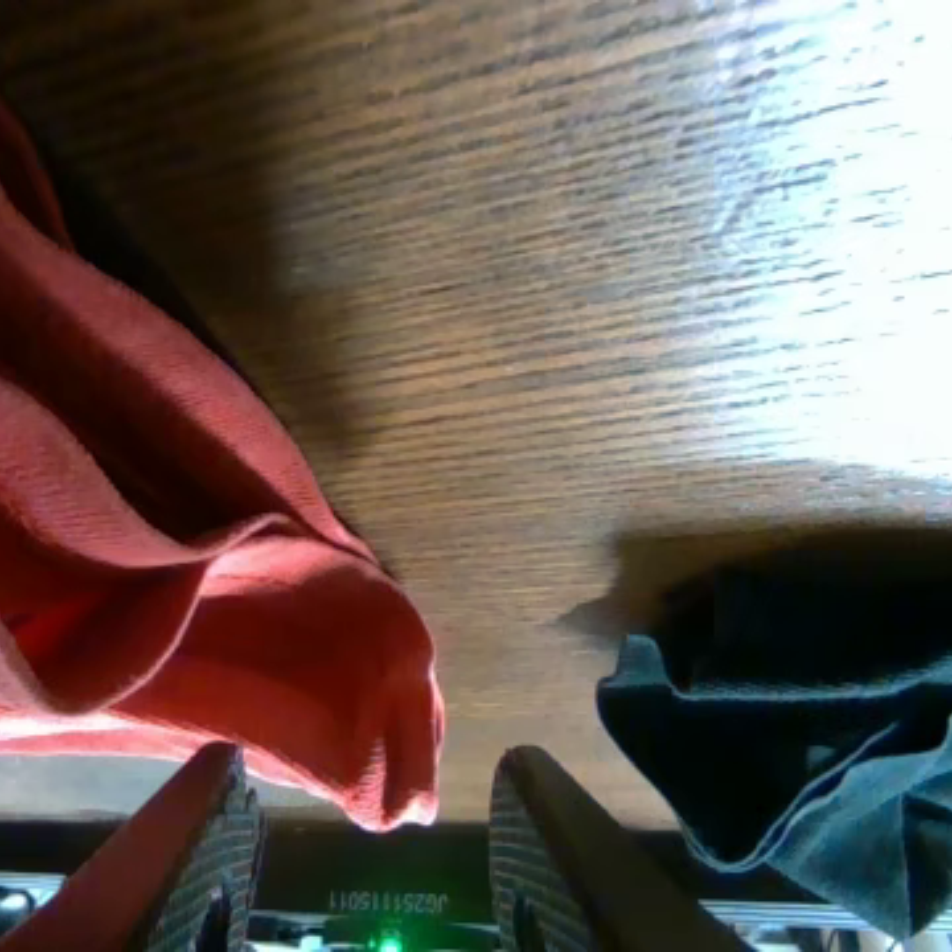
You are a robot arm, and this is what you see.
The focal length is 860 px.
what's the forward distance to the dark garment at pixel x=900, y=723 from the fingertips along the tool axis 1.5 inches more.
The dark garment at pixel x=900, y=723 sideways from the fingers: how far? 3.4 inches to the right or so.
